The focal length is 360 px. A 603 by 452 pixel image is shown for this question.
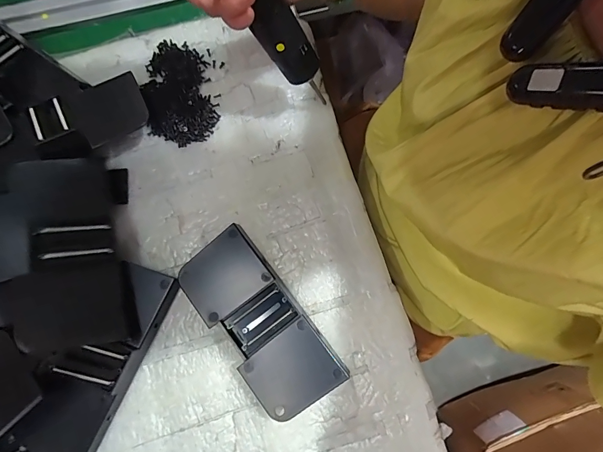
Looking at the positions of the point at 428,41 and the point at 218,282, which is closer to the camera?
the point at 428,41

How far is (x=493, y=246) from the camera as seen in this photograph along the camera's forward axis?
0.700 ft

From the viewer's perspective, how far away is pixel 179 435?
1.016 ft

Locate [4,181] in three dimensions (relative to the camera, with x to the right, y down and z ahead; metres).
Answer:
(-0.251, -0.037, 0.303)

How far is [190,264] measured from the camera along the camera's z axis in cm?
32.2

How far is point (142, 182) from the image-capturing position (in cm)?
35.8

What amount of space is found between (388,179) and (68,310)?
0.32 metres

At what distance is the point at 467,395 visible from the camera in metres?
1.03

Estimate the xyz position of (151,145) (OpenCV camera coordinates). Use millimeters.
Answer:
(-153, -82, 367)

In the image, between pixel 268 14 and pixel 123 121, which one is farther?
pixel 123 121

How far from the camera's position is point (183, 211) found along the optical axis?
1.159ft

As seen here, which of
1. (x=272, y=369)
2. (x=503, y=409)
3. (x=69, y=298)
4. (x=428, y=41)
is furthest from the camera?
(x=503, y=409)

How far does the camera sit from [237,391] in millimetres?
317

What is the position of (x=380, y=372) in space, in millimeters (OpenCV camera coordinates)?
(71, 130, 319)

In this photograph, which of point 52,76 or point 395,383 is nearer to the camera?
point 395,383

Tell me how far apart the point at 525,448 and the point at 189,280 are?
32.78 inches

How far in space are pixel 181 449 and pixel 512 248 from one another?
30.4 centimetres

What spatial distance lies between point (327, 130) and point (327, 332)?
0.655 feet

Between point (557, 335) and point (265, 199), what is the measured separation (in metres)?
0.28

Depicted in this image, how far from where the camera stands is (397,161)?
0.918ft

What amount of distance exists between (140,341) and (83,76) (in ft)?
0.93

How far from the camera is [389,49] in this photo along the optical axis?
0.98 metres

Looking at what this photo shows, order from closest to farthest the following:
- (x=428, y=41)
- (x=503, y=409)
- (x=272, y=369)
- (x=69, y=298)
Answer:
(x=428, y=41) < (x=272, y=369) < (x=69, y=298) < (x=503, y=409)
